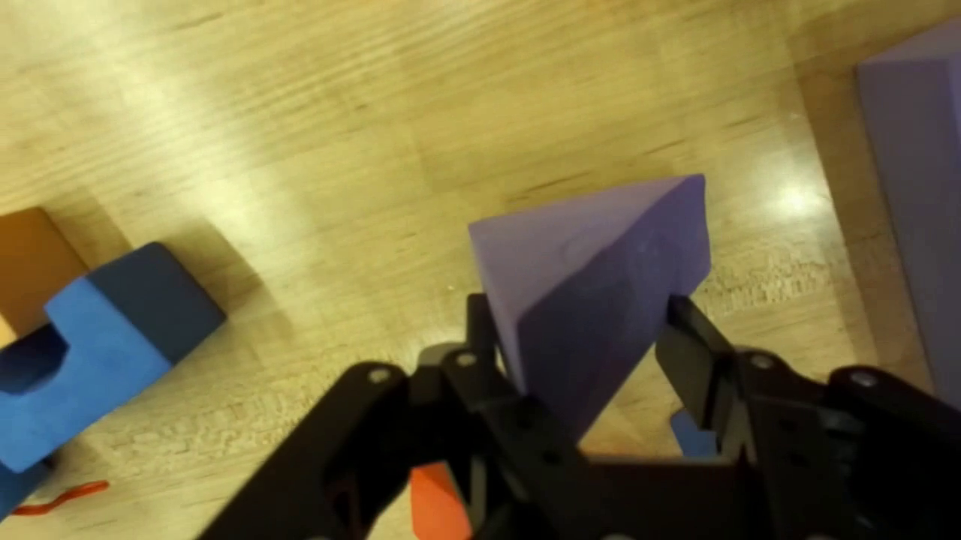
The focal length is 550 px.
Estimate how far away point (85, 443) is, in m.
0.227
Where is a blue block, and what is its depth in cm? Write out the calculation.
Pixel: (135, 313)
Edge pixels: (48, 302), (123, 403)
Apparent span = √((123 - 48)² + (403 - 302)²) = 126 px
Real span ≈ 3.8 cm
Depth = focal length · real span / apparent span = 550 · 3.8 / 126 = 16.6 cm
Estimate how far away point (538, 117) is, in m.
0.177
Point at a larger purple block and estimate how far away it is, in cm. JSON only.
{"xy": [909, 79], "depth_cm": 14.8}
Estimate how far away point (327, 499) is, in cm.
8.3
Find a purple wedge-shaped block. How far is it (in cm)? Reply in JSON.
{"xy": [585, 259], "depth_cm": 13.9}
